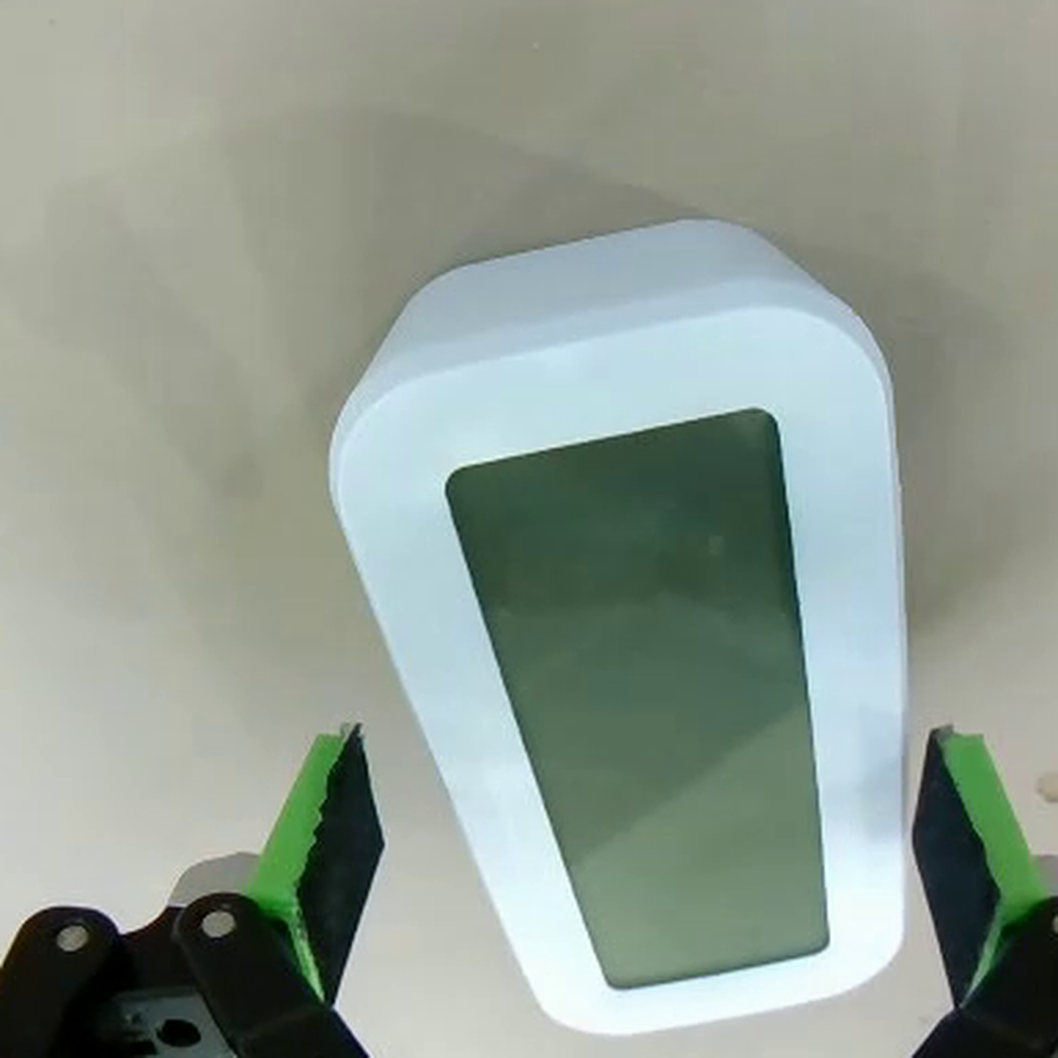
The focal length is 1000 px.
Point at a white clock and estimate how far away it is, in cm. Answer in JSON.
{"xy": [616, 490], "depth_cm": 11.9}
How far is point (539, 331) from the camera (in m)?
0.114
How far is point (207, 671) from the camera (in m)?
0.186
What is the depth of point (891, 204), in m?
0.150
